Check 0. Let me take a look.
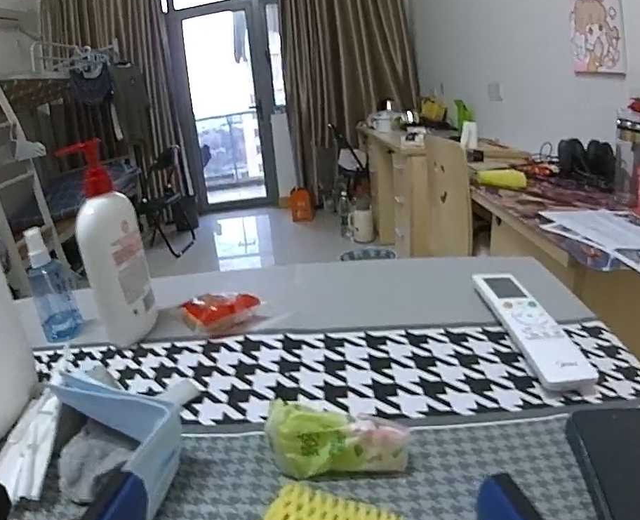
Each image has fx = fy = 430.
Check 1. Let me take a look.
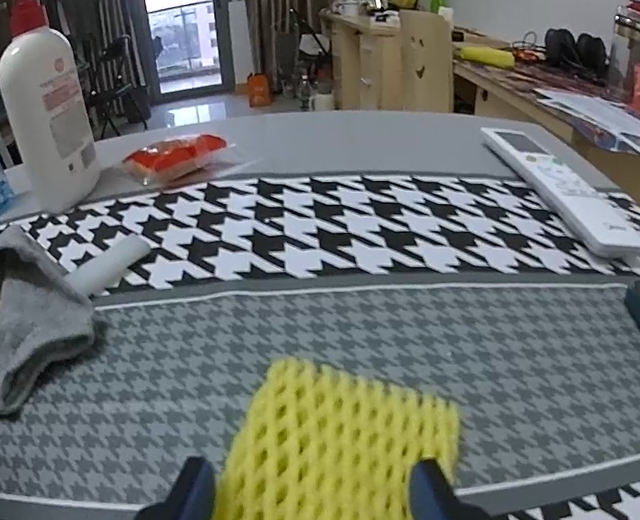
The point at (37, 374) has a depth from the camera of 151 millimetres.
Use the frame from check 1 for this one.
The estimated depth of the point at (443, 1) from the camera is 2022 millimetres.
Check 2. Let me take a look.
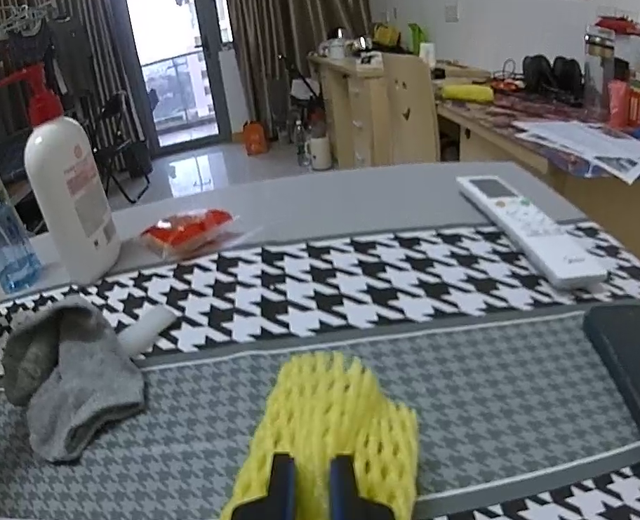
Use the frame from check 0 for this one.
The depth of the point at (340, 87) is 3503 millimetres.
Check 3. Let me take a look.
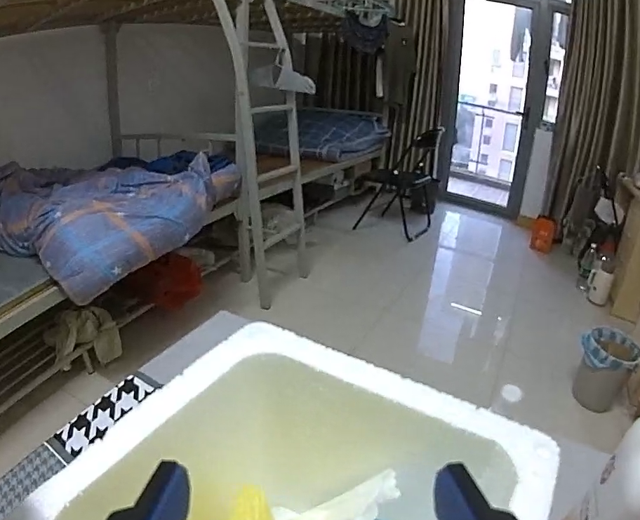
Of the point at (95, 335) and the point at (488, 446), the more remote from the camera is the point at (95, 335).
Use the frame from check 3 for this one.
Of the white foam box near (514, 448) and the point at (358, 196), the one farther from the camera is the point at (358, 196).
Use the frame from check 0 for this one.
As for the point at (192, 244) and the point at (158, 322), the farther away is the point at (192, 244).
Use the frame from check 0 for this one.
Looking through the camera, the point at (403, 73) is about 3412 millimetres away.
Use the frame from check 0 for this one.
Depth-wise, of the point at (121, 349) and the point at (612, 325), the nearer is the point at (121, 349).
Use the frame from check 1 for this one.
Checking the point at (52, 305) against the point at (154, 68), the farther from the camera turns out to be the point at (154, 68).
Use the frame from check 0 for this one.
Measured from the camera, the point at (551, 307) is 393 millimetres away.
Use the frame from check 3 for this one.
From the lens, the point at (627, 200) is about 2371 millimetres away.
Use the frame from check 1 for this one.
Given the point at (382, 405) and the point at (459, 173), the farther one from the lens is the point at (459, 173).
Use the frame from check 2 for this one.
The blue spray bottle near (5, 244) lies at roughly 334 millimetres from the camera.
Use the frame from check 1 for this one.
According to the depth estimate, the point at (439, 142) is 360 millimetres from the camera.
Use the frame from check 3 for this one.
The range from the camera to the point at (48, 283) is 1182 millimetres.
